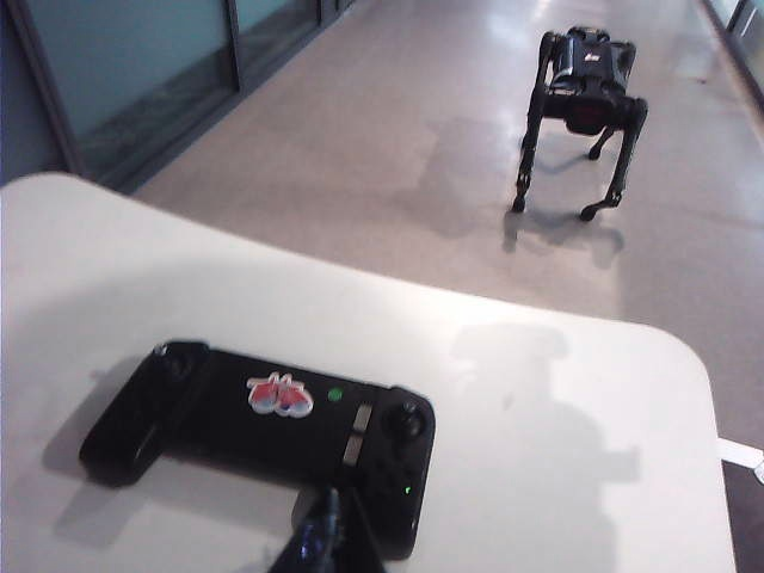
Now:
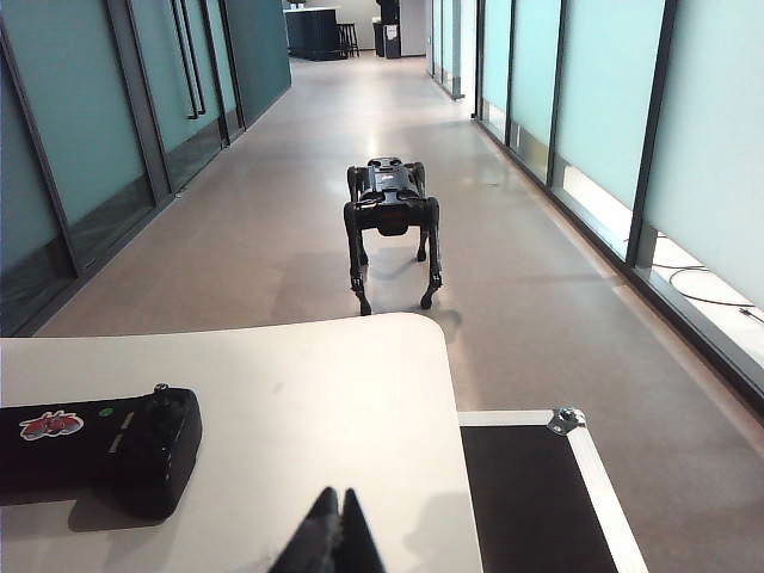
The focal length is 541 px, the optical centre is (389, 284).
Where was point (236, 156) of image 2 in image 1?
out of view
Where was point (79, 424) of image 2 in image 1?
[308, 405]
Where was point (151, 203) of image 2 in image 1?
[316, 18]
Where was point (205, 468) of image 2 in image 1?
[431, 497]
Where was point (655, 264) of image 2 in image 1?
out of view
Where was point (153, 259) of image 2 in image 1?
[310, 86]
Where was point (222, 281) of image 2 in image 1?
[375, 130]
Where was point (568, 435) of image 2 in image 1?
out of view
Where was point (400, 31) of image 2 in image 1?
out of view
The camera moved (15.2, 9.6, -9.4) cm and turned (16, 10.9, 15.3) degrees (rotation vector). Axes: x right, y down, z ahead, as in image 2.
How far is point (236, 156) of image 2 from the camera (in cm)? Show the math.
Same point in image 1: out of view, so can't triangulate
Depth by eye ~ 421.7 cm
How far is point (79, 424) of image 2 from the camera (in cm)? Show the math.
Same point in image 1: (308, 405)
Lens distortion: small
With the camera's turn undone = (308, 405) rotated by (-16, -10.9, -15.3) degrees = (246, 624)
Shift in y = 624 - 424 = 200 px
Pixels from centre = 624 - 284 = 340 px
Depth = (focal length * move down - pixels from centre * move ahead) / shift = (541 * 9.6 - 340 * (-9.4)) / 200 = (5193.6 - (-3196)) / 200 = 8389.6 / 200 = 41.9 cm
